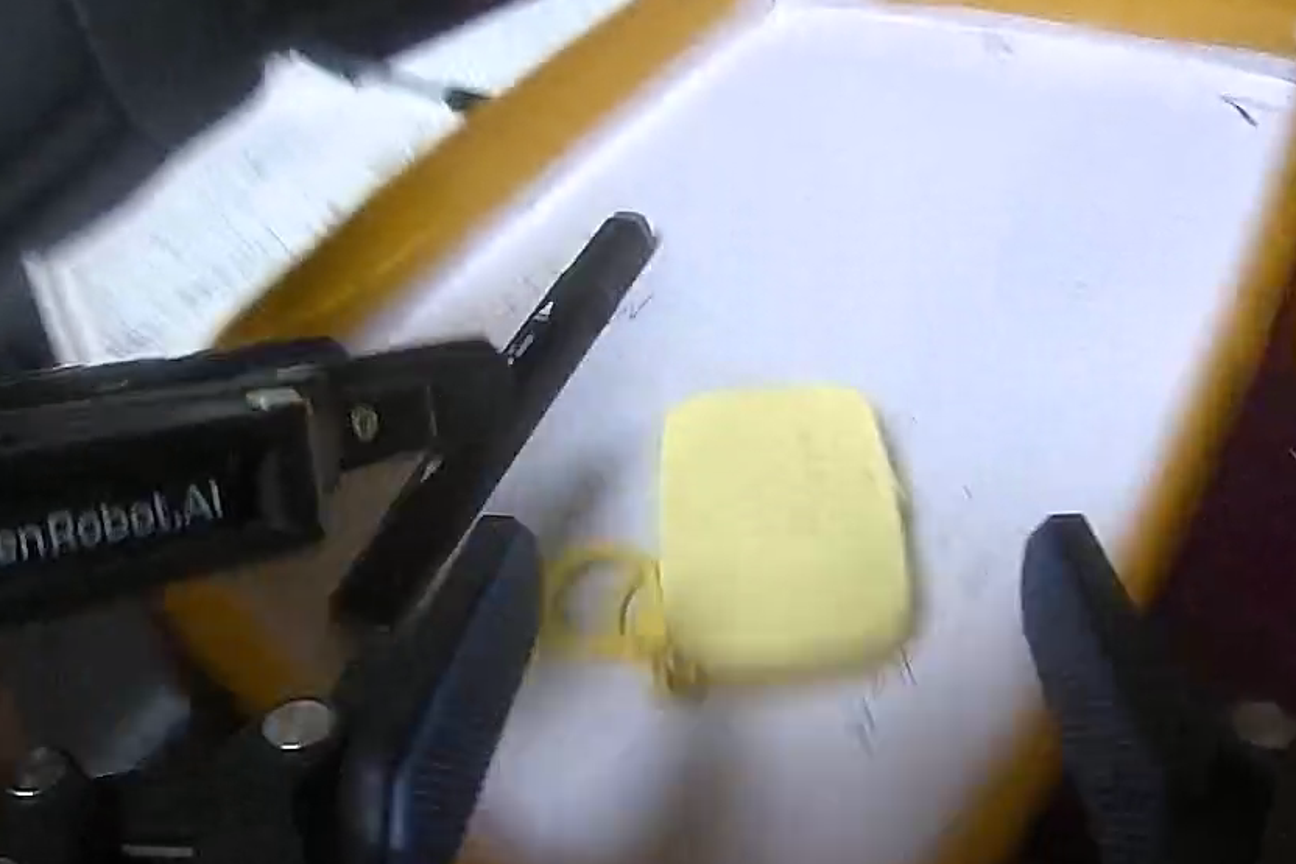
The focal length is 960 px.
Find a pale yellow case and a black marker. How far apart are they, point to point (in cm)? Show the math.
Pale yellow case: pixel (782, 551), depth: about 17.0 cm
Black marker: pixel (563, 332), depth: about 24.8 cm
Offset in the image plane: about 6.7 cm
Depth offset = 24.8 - 17.0 = 7.8 cm
Total distance = sqrt(offset in the image plane^2 + depth offset^2) = sqrt(6.7^2 + 7.8^2) = 10.3 cm
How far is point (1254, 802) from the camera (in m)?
0.068
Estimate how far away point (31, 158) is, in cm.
87.7
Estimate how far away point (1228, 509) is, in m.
0.192
